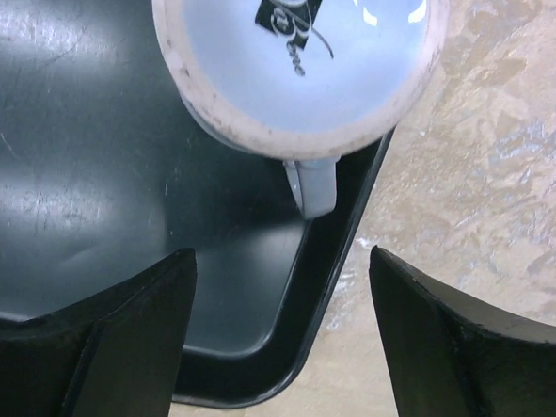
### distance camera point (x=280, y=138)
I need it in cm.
8.8 cm

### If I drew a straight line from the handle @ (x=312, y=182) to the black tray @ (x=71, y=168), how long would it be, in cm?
11.7 cm

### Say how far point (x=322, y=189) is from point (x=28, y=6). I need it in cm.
14.3 cm

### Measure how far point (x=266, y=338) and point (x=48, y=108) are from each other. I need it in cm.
15.8 cm

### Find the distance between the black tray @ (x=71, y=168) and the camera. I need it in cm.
17.3 cm

